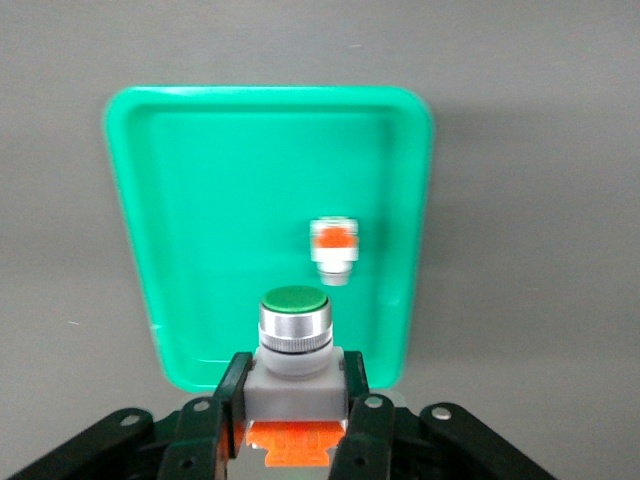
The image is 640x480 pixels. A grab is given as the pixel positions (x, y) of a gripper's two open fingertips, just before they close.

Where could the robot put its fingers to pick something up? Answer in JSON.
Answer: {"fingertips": [[304, 249], [362, 247]]}

